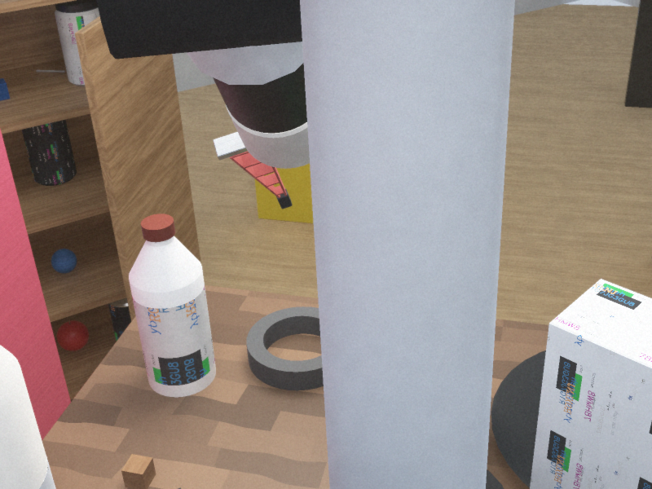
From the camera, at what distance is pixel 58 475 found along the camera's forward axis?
762mm

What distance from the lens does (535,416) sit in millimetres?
790

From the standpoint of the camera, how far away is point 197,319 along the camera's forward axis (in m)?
0.81

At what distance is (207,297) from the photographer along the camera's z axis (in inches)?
39.17

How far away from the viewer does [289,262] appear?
2506 mm

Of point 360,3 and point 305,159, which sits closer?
point 360,3

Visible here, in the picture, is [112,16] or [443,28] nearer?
[443,28]

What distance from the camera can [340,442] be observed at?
0.40m

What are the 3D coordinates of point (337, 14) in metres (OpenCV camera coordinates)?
(0.004, -0.081, 0.299)

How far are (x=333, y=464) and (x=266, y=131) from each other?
0.668ft

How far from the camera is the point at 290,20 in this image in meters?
0.38

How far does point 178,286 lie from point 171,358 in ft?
0.27

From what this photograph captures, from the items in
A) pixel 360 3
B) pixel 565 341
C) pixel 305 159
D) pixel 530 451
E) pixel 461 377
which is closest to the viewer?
pixel 360 3

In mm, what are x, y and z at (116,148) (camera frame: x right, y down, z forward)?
(-322, -148, 1309)

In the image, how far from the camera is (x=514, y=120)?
3330 mm

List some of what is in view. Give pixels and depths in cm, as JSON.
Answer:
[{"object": "bottle", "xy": [171, 312], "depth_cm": 79.4}, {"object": "block", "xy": [138, 472], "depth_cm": 73.4}]

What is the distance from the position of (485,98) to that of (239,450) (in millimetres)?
543

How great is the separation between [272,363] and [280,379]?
17mm
